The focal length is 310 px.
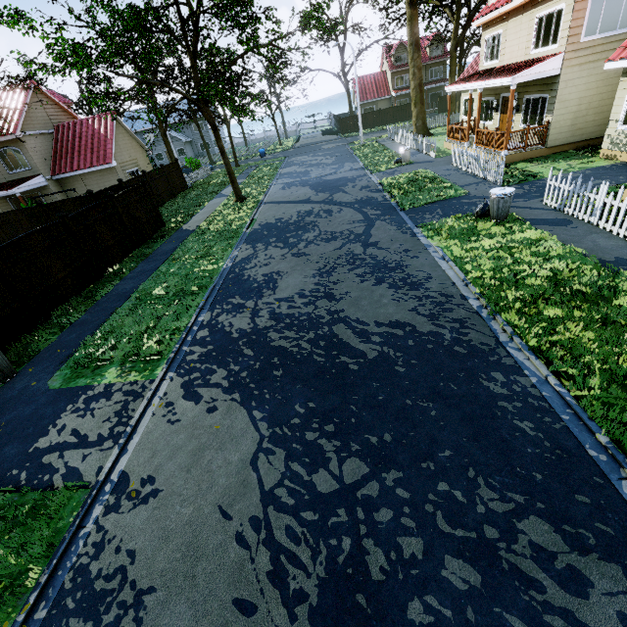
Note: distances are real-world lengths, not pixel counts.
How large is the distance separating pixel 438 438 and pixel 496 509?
1019mm

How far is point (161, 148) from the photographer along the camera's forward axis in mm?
53094

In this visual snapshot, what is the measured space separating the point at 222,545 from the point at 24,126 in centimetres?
3238

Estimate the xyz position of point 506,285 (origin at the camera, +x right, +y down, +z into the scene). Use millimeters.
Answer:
(4373, -634, 7121)

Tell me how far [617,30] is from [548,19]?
8.70ft

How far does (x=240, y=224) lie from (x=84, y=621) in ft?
47.9

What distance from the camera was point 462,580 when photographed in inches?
123

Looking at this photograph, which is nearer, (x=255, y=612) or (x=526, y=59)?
(x=255, y=612)

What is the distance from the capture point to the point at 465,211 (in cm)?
1121

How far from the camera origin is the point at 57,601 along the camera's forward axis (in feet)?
12.0

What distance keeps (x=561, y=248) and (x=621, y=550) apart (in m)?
6.63

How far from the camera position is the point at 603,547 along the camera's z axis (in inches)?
123

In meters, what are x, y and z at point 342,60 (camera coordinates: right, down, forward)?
(4.04, -35.39, 43.81)

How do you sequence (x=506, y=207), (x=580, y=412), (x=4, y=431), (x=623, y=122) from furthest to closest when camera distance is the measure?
(x=623, y=122), (x=506, y=207), (x=4, y=431), (x=580, y=412)

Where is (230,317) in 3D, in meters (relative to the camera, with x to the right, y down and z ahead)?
(-2.18, 0.12, 8.26)

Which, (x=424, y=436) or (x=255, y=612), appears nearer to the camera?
(x=255, y=612)

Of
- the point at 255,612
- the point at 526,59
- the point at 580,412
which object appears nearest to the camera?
the point at 255,612

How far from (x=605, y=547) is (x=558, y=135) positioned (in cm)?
1752

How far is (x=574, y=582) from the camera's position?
2.96 metres

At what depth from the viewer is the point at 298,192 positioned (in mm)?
19438

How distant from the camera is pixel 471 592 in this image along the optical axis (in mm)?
3035

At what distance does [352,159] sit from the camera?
26.4 meters
